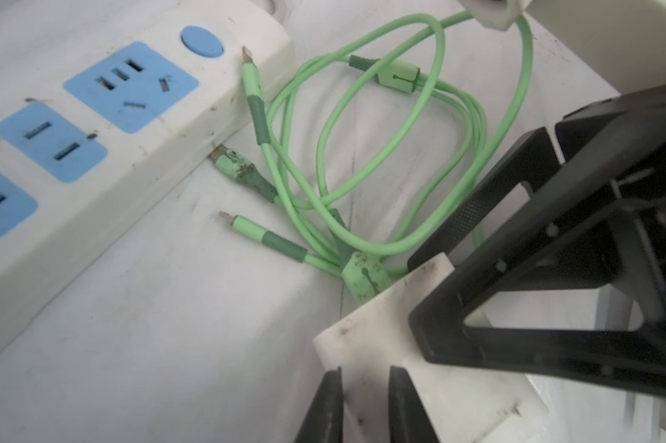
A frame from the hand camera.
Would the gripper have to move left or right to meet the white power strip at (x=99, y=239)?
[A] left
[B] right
A
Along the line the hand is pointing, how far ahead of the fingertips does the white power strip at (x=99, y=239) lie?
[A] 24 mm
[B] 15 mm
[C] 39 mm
C
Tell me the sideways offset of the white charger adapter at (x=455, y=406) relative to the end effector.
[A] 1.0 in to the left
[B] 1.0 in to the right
B
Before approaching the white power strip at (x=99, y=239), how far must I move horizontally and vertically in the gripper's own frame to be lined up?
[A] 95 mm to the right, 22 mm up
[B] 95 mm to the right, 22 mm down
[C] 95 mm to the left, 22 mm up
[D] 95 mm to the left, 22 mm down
C
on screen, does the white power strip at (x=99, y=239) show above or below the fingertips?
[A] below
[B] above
B
